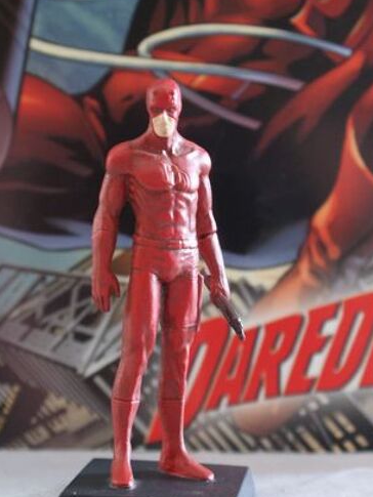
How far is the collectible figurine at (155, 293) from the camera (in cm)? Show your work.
Opposite edges: (158, 81), (197, 479)
Real span ≈ 9.2 cm
Apparent span = √((197 − 158)² + (479 − 81)²) = 400 px
Focal length ≈ 1530 px
Distance from the camera = focal length × real span ÷ apparent span = 1530 × 9.2 ÷ 400 = 35.2 cm
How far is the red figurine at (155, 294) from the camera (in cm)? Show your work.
Opposite edges: (158, 80), (199, 479)
Real span ≈ 9.2 cm
Apparent span = √((199 − 158)² + (479 − 80)²) = 401 px
Distance from the camera = focal length × real span ÷ apparent span = 1530 × 9.2 ÷ 401 = 35.1 cm
